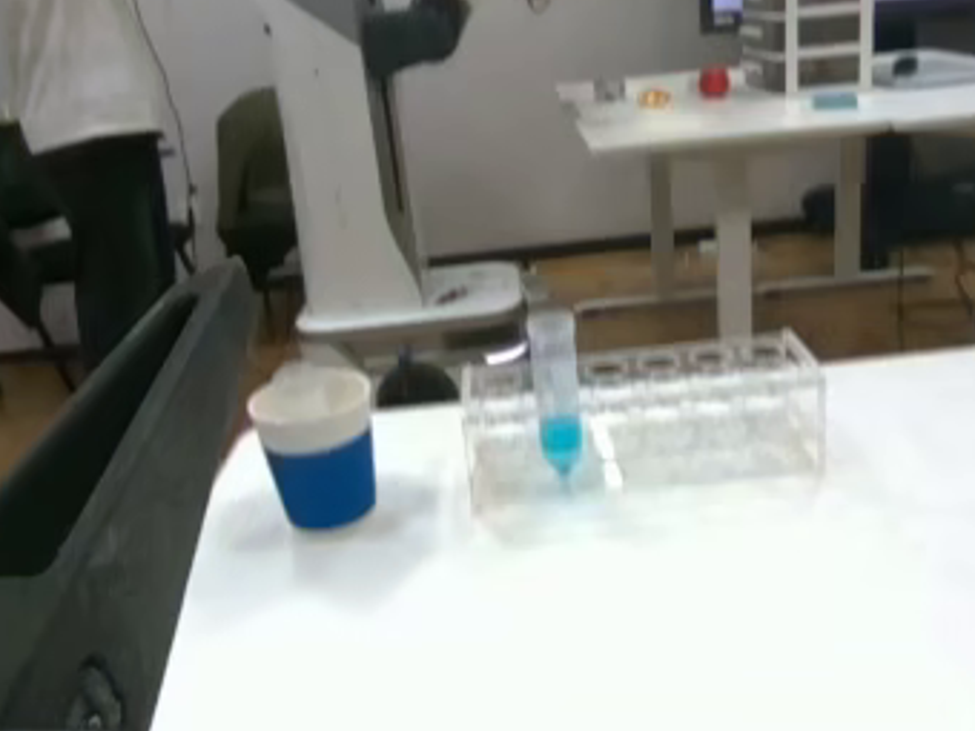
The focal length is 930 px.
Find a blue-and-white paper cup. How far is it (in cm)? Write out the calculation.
Pixel: (314, 417)
Edge pixels: (308, 367), (317, 528)
Size in pixels = √((317 − 308)² + (528 − 367)²) = 161 px
True size ≈ 10.6 cm
Distance = focal length × true size ÷ size in pixels = 930 × 10.6 ÷ 161 = 61.2 cm
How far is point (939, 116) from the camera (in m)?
1.797
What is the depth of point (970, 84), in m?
2.148
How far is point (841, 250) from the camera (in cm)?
302.2
